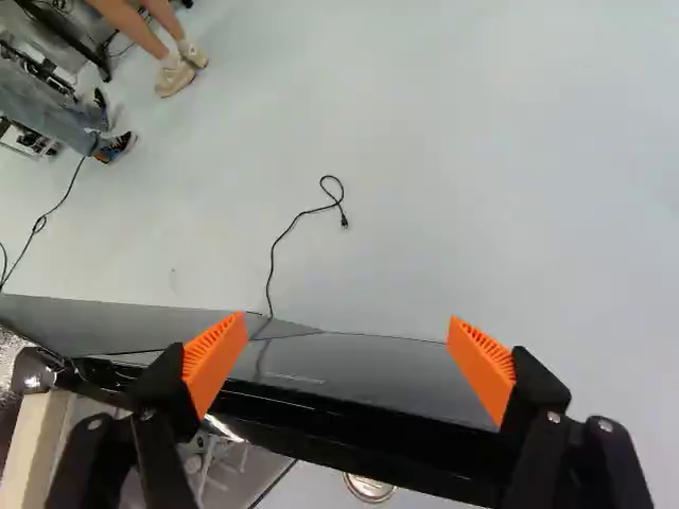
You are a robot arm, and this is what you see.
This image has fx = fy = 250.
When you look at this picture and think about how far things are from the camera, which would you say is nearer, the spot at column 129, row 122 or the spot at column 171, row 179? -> The spot at column 171, row 179, by the look of it.
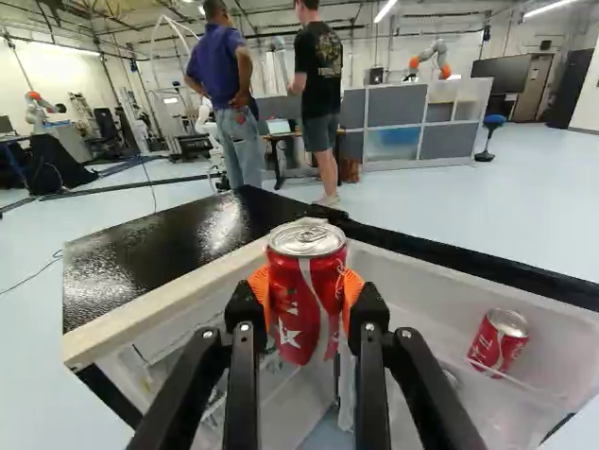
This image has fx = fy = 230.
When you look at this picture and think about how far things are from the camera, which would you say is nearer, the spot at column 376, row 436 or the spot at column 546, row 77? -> The spot at column 376, row 436, by the look of it.
